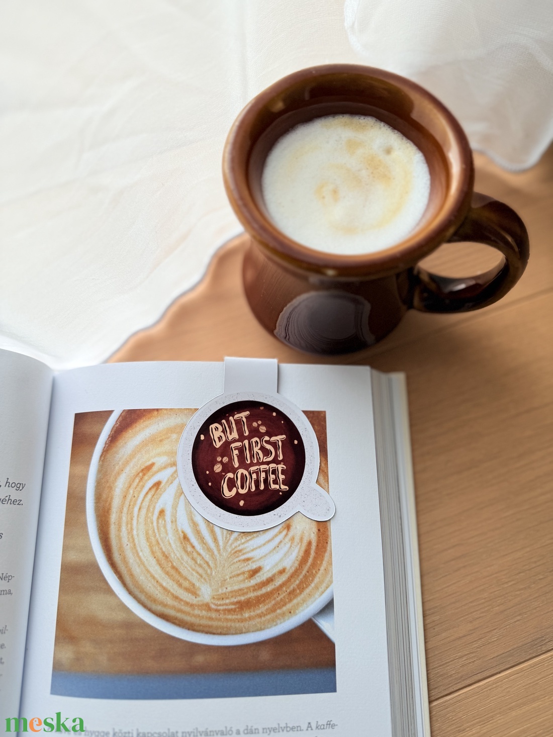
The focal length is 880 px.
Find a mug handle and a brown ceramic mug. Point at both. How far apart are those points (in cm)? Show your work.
Mug handle: pixel (489, 282), depth ≈ 35.8 cm
Brown ceramic mug: pixel (380, 276), depth ≈ 31.6 cm
Difference across the image ≈ 4.9 cm
Depth difference = 35.8 - 31.6 = 4.2 cm
Distance = √(difference across the image² + depth difference²) = √(4.9² + 4.2²) = 6.5 cm
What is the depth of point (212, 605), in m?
0.351
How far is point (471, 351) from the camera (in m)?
0.400
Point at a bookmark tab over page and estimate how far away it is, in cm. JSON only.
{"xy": [251, 454], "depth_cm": 36.5}
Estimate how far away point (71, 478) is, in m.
0.363
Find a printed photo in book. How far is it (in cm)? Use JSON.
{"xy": [190, 565], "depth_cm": 35.5}
